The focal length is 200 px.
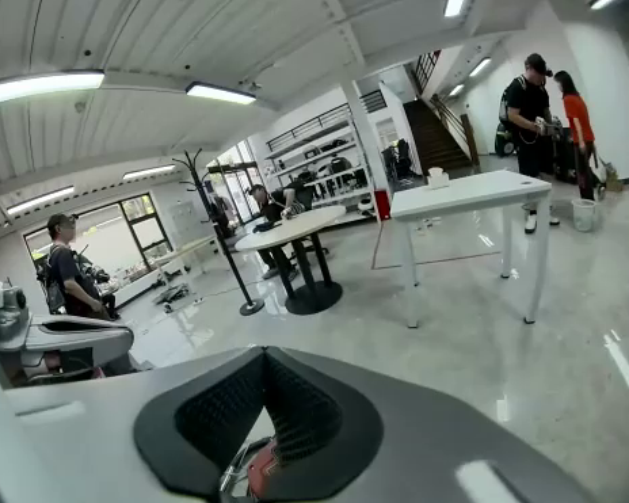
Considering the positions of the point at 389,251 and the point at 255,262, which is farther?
the point at 255,262

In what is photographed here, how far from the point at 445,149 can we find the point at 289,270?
17.428ft

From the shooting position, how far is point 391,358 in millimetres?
1050

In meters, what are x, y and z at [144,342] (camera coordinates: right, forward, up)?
(-2.007, 1.812, -1.126)

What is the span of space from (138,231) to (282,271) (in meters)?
5.117

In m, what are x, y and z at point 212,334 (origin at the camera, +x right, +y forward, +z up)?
(-0.957, 1.716, -0.806)

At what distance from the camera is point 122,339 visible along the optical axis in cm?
12.5

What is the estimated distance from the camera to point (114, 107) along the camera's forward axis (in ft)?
4.625

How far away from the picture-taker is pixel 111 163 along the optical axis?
2233 mm

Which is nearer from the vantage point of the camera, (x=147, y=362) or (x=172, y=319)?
(x=147, y=362)

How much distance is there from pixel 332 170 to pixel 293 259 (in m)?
1.710

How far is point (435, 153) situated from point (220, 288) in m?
5.916

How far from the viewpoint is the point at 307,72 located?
280.2 cm

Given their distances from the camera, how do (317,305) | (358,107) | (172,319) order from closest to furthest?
(317,305)
(172,319)
(358,107)

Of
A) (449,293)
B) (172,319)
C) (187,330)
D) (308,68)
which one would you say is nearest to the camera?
(449,293)

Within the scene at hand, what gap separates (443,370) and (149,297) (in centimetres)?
506.9

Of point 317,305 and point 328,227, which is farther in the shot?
point 328,227

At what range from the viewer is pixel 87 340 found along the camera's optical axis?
0.093 metres

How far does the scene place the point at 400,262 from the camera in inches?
79.16

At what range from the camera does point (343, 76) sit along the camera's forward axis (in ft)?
9.836

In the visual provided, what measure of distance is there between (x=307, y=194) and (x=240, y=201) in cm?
358.7

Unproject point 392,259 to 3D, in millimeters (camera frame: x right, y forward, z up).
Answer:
(804, 2122, -81)

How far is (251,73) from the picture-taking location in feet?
7.345
